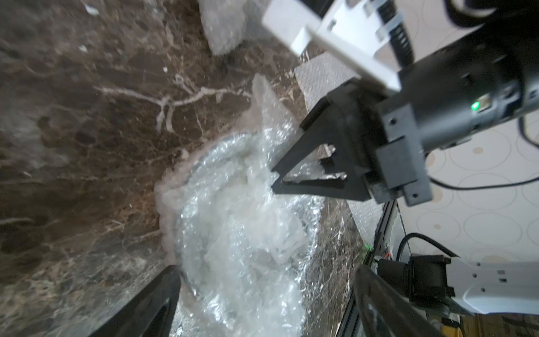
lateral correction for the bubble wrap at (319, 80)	right
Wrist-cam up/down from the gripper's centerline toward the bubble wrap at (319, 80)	up
